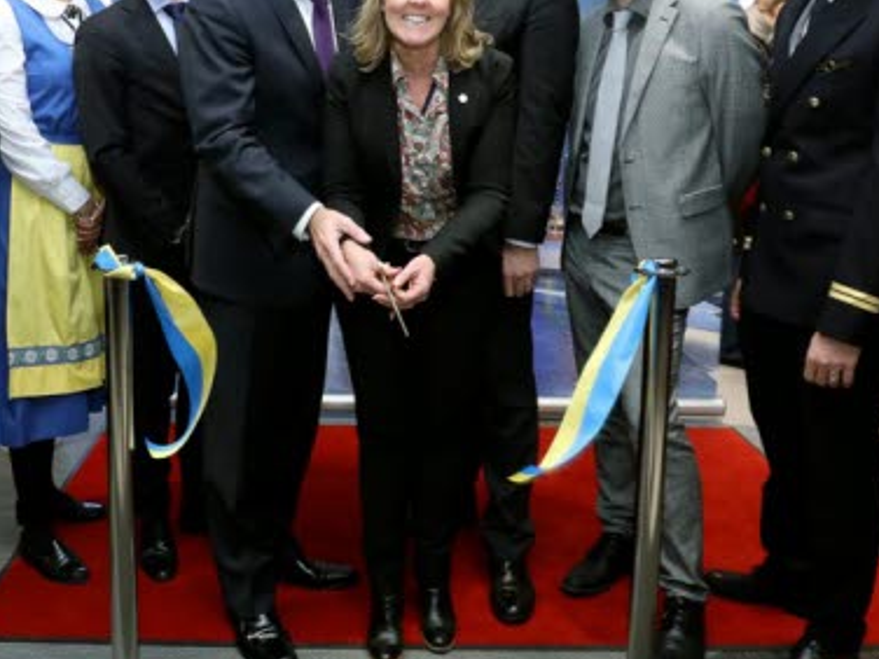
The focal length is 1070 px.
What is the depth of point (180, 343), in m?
1.914
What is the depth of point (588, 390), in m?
1.760
